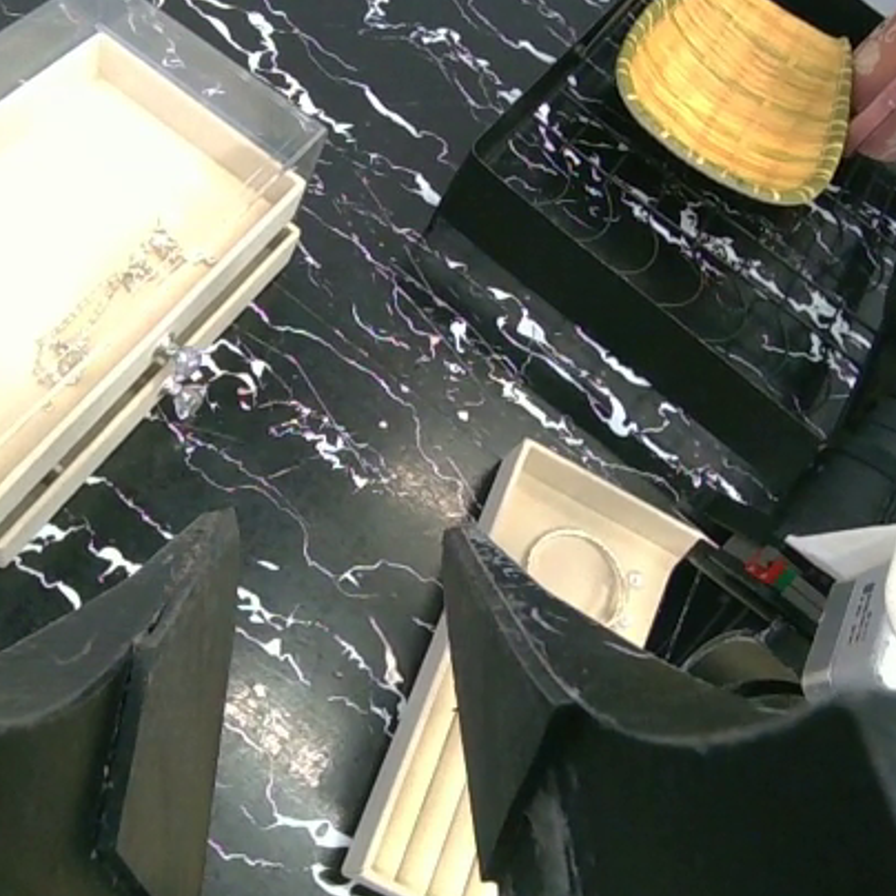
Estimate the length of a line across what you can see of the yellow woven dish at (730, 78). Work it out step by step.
Real size ~ 16.9 cm
Opposite edges: (639, 15), (841, 152)
Size in the image = sqrt((841 - 639)**2 + (152 - 15)**2) = 244 px
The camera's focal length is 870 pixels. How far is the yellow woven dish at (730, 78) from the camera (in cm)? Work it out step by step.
Distance = focal length * real size / size in the image = 870 * 16.9 / 244 = 60.3 cm
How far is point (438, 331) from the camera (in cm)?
50.7
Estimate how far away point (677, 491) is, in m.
0.510
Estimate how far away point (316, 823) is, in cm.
38.0
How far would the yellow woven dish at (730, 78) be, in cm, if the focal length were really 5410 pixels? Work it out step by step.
Distance = focal length * real size / size in the image = 5410 * 16.9 / 244 = 374.7 cm
